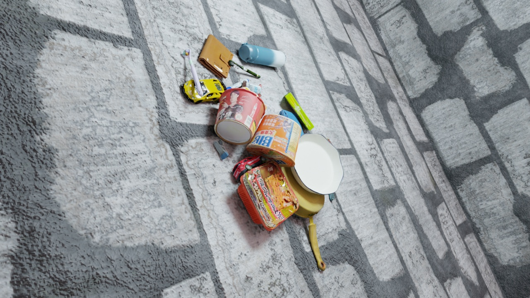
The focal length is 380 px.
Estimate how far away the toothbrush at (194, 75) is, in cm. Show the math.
Edges: (185, 49), (200, 96)
Physical size across the line of sight: about 13.6 cm
Apparent size = sqrt((200 - 185)^2 + (96 - 49)^2) = 49 px
Depth = focal length * physical size / apparent size = 380 * 13.6 / 49 = 105.5 cm
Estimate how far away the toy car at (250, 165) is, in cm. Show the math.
Edges: (235, 179), (263, 157)
Physical size across the line of sight: about 10.1 cm
Apparent size = sqrt((263 - 235)^2 + (179 - 157)^2) = 36 px
Depth = focal length * physical size / apparent size = 380 * 10.1 / 36 = 106.6 cm
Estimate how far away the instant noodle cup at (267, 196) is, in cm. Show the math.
Edges: (250, 169), (280, 224)
Physical size across the line of sight: about 17.2 cm
Apparent size = sqrt((280 - 250)^2 + (224 - 169)^2) = 63 px
Depth = focal length * physical size / apparent size = 380 * 17.2 / 63 = 103.7 cm
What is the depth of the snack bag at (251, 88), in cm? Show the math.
Edges: (243, 81), (261, 91)
Physical size across the line of sight: about 6.9 cm
Apparent size = sqrt((261 - 243)^2 + (91 - 81)^2) = 21 px
Depth = focal length * physical size / apparent size = 380 * 6.9 / 21 = 124.9 cm
